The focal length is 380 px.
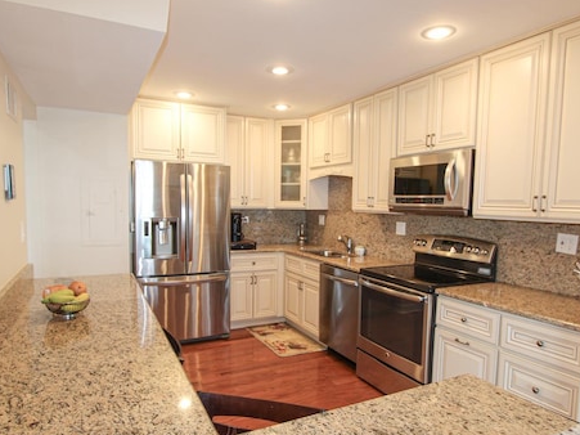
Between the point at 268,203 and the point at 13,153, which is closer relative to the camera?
the point at 13,153

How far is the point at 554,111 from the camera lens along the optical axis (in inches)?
79.8

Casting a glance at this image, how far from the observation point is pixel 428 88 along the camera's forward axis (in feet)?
9.01

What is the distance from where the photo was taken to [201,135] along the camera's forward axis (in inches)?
149

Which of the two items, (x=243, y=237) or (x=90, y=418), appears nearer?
(x=90, y=418)

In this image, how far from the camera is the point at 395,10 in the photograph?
1.95 meters

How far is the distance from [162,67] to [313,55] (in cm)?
110

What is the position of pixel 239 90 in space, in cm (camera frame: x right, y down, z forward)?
(-43, -108, 331)

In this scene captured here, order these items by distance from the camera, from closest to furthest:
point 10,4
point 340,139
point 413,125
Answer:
point 10,4 → point 413,125 → point 340,139

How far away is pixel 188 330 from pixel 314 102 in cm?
248

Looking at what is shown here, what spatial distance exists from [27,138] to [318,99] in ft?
7.80

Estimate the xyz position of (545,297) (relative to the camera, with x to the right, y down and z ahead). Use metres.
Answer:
(1.43, 0.46, 2.13)

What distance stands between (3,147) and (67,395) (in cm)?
142

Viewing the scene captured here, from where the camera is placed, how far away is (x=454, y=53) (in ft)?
8.02

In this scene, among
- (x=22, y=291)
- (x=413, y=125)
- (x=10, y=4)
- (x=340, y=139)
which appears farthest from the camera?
(x=340, y=139)

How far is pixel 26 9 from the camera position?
4.29 feet

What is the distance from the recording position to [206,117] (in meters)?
3.81

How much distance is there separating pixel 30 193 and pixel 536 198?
3.34 metres

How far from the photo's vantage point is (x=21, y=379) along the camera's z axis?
39.2 inches

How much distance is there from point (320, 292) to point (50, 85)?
8.34 feet

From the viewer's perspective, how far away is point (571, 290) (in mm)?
2155

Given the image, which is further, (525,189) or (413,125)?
(413,125)

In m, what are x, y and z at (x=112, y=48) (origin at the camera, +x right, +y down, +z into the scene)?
(-0.75, -0.71, 1.62)
